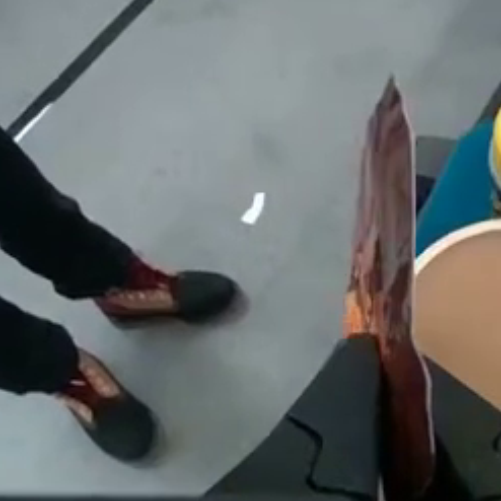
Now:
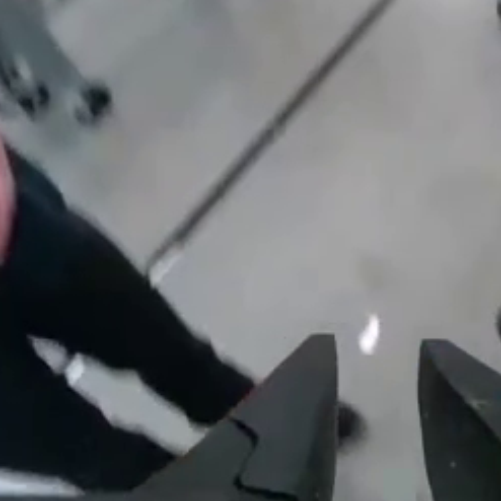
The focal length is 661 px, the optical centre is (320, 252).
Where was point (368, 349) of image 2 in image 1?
[251, 222]
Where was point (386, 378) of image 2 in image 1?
[268, 249]
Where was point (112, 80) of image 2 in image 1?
out of view
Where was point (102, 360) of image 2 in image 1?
out of view
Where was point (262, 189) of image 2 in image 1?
[146, 47]
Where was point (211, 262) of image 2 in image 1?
[87, 123]
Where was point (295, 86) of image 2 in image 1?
out of view
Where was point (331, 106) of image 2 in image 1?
out of view
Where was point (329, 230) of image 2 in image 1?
[218, 96]
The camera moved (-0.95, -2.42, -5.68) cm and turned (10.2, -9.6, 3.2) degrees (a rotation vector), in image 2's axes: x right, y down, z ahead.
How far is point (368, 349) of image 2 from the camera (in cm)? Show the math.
Same point in image 1: (251, 222)
Lens distortion: small
Without the rotation = (251, 222) rotated by (-10.2, 9.6, -3.2) degrees = (364, 341)
Parallax in y = 341 - 349 = -8 px, too small to triangulate
Depth by eye ~ 147.6 cm
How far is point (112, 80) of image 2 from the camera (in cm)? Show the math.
Same point in image 1: out of view, so can't triangulate
Depth by eye ~ 305.8 cm
